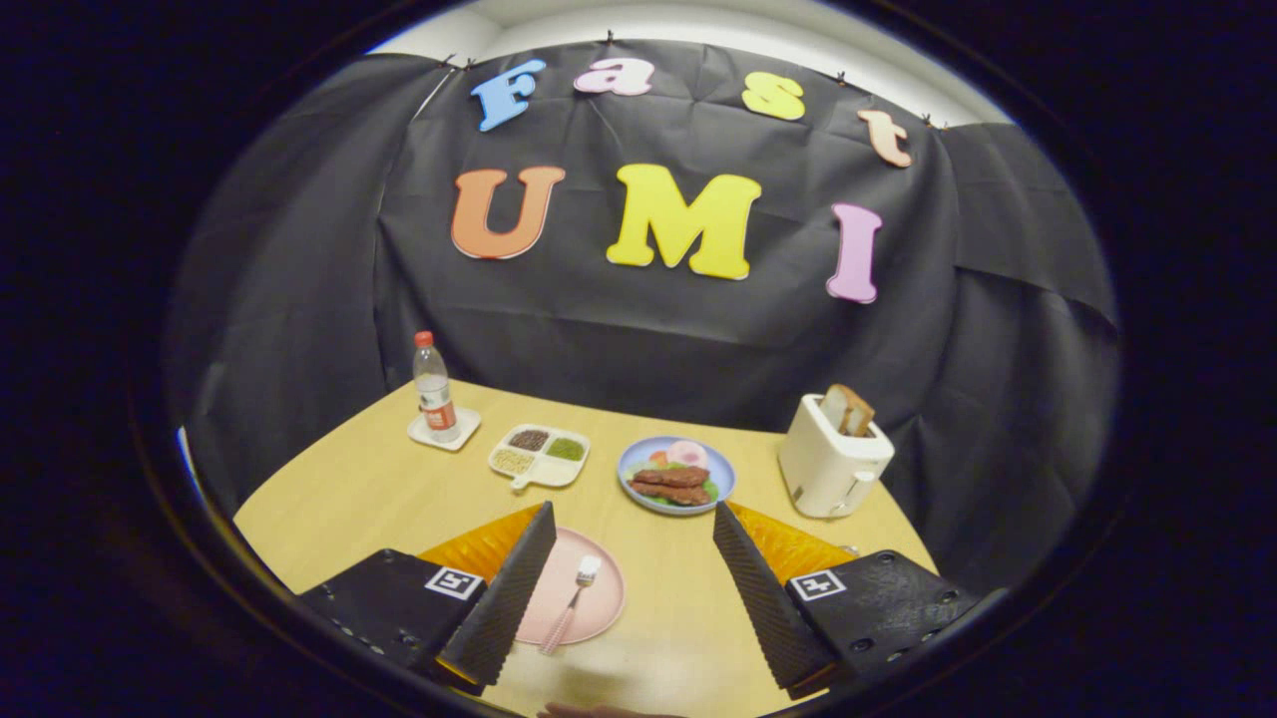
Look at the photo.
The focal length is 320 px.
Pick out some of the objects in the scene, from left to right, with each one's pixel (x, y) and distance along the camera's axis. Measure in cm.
1. plastic bottle: [431, 381]; 43.3 cm
2. white divided dish: [468, 420]; 57.0 cm
3. orange letter: [471, 235]; 70.5 cm
4. white divided dish: [526, 467]; 47.1 cm
5. grilled meat: [683, 496]; 43.1 cm
6. grilled meat: [687, 477]; 46.6 cm
7. yellow letter: [719, 214]; 68.5 cm
8. blue plate: [721, 473]; 52.9 cm
9. white toaster: [827, 473]; 40.5 cm
10. bread slice: [848, 413]; 45.6 cm

